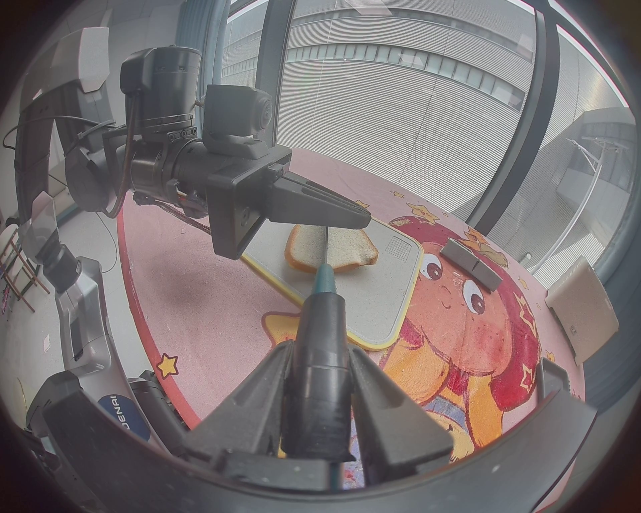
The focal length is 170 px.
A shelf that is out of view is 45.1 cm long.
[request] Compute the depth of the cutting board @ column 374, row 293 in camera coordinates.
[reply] 17.3 cm.
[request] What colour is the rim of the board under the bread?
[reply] The rim of the board is yellow.
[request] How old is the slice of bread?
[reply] I can't tell how old the bread is from the photo.
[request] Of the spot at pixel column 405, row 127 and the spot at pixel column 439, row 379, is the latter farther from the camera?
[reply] No.
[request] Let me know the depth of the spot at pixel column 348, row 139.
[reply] 88.9 cm.
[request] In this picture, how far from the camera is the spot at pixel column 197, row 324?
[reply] 12.3 cm.
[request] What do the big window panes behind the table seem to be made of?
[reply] They seem to be made of glass.
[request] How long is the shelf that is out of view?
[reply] The shelf is 45.1 cm long.
